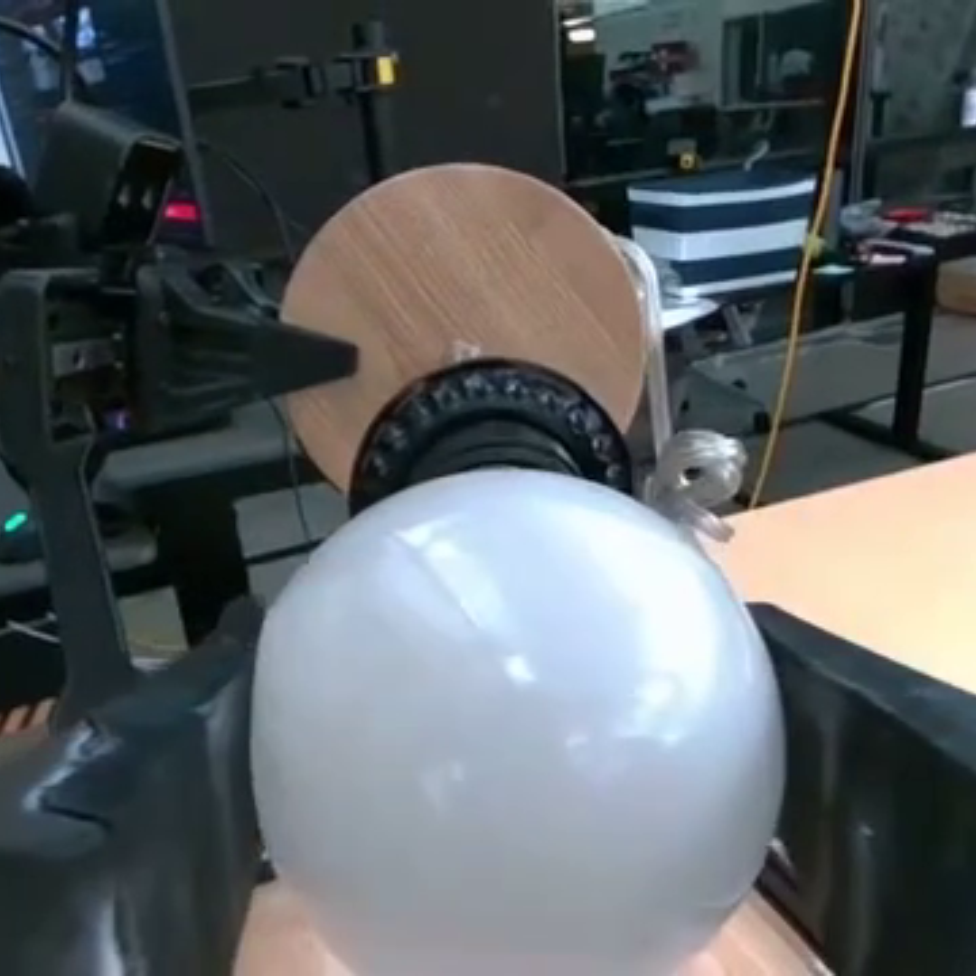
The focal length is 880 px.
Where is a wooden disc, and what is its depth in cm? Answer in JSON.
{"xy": [462, 269], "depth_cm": 32.3}
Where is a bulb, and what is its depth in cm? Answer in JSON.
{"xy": [521, 746], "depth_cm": 7.9}
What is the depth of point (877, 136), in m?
4.11
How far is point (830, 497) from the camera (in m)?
1.12
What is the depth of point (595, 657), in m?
0.08
